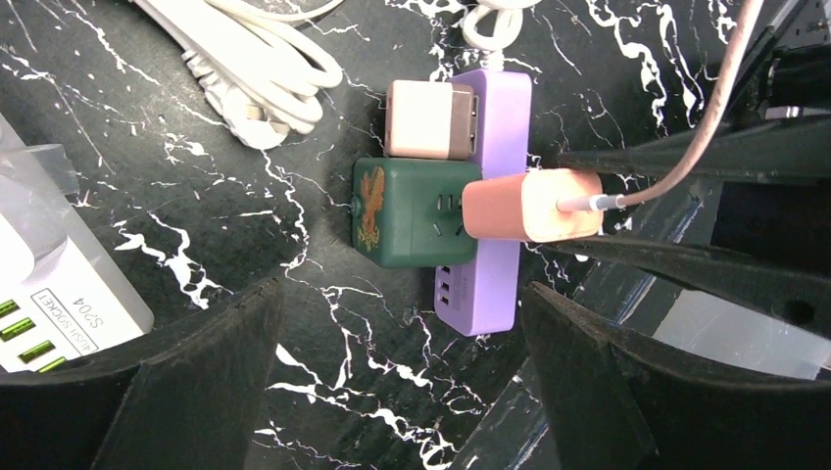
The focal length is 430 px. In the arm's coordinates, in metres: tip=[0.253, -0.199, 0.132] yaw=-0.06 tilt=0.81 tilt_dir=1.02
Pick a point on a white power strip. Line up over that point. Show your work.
White power strip: pixel (73, 308)
Where the gripper would land: (315, 236)
Gap right in the image ≈ -0.114 m
Gap up in the image ≈ -0.019 m
Image right, in the arm's axes = (cos(yaw), sin(yaw)) = (cos(-0.06), sin(-0.06)) = (0.998, -0.060)
Image up, in the arm's axes = (-sin(yaw), cos(yaw)) = (0.060, 0.998)
Move = gap right * image right + gap up * image up = -0.114 * (0.998, -0.060) + (-0.019) * (0.060, 0.998) = (-0.115, -0.012) m
Goal = tip + move = (0.253, -0.199) + (-0.115, -0.012) = (0.138, -0.211) m
Length of the move = sqrt((-0.115)^2 + (-0.012)^2) = 0.116 m
Lined up before the move (within 0.02 m)? 0.116 >= 0.02, so no
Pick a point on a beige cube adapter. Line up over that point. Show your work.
Beige cube adapter: pixel (509, 205)
Where the gripper would land: (315, 236)
Gap right in the image ≈ 0.045 m
Gap up in the image ≈ 0.028 m
Image right, in the arm's axes = (cos(yaw), sin(yaw)) = (cos(-0.06), sin(-0.06)) = (0.998, -0.060)
Image up, in the arm's axes = (-sin(yaw), cos(yaw)) = (0.060, 0.998)
Move = gap right * image right + gap up * image up = 0.045 * (0.998, -0.060) + 0.028 * (0.060, 0.998) = (0.047, 0.025) m
Goal = tip + move = (0.253, -0.199) + (0.047, 0.025) = (0.300, -0.174) m
Length of the move = sqrt(0.047^2 + 0.025^2) = 0.053 m
Lined up before the move (within 0.02 m)? 0.053 >= 0.02, so no
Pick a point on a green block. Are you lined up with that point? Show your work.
Green block: pixel (408, 229)
Where the gripper would land: (315, 236)
Gap right in the image ≈ 0.031 m
Gap up in the image ≈ 0.011 m
Image right, in the arm's axes = (cos(yaw), sin(yaw)) = (cos(-0.06), sin(-0.06)) = (0.998, -0.060)
Image up, in the arm's axes = (-sin(yaw), cos(yaw)) = (0.060, 0.998)
Move = gap right * image right + gap up * image up = 0.031 * (0.998, -0.060) + 0.011 * (0.060, 0.998) = (0.032, 0.009) m
Goal = tip + move = (0.253, -0.199) + (0.032, 0.009) = (0.285, -0.190) m
Length of the move = sqrt(0.032^2 + 0.009^2) = 0.033 m
Lined up (within 0.02 m)? 0.033 >= 0.02, so no
